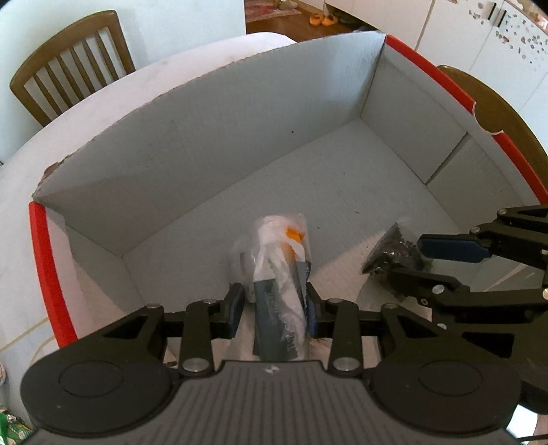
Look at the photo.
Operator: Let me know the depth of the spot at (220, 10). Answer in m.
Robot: Close to 0.786 meters.
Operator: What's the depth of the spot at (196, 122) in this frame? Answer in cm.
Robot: That's 14.4 centimeters.
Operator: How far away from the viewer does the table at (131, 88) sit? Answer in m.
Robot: Maybe 0.280 meters.
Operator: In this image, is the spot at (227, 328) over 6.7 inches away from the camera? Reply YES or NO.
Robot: NO
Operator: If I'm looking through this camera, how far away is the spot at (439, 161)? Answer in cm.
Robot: Roughly 18.7 centimeters.
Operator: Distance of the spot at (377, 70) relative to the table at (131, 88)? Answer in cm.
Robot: Approximately 31.0 centimeters.
